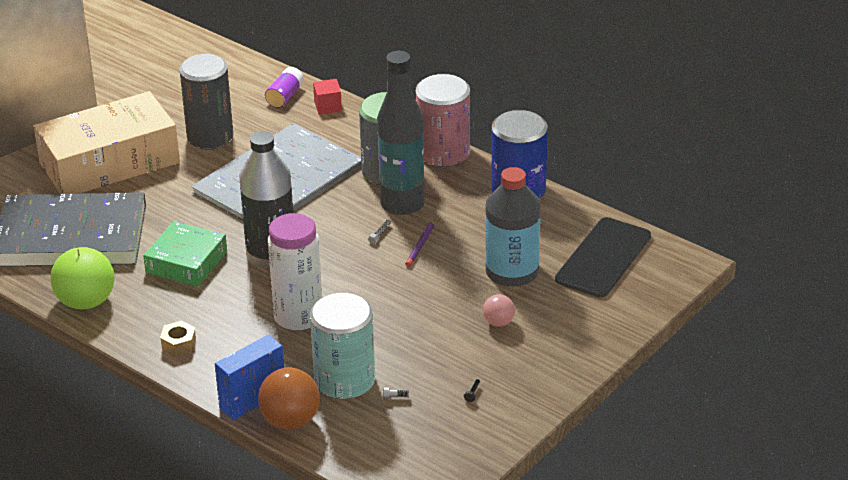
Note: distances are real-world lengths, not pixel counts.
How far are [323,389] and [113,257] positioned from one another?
0.386 metres

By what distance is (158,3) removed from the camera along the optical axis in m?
4.757

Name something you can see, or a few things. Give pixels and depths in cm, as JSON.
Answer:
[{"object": "block", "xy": [327, 96], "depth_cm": 288.6}, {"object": "ball", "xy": [498, 310], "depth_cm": 249.6}]

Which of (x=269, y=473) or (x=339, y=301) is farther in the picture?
(x=269, y=473)

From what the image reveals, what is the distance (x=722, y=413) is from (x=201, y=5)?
177.9 cm

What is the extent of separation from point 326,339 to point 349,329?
0.102 ft

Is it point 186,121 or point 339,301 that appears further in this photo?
point 186,121

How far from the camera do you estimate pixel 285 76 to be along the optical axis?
2923 millimetres

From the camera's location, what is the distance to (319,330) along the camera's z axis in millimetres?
2361

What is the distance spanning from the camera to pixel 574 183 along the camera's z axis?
416.0 cm

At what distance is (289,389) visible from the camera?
233.6 cm

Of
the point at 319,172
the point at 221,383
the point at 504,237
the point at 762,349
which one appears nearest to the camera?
the point at 221,383

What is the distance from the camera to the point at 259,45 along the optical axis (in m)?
4.603

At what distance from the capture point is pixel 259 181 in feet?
8.342

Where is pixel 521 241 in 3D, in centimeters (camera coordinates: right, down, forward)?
(12.3, 0.2, 254.1)

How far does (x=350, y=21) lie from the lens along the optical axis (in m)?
4.678

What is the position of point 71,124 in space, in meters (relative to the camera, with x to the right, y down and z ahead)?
(-0.485, -0.159, 2.777)

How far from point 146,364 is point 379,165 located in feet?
1.417
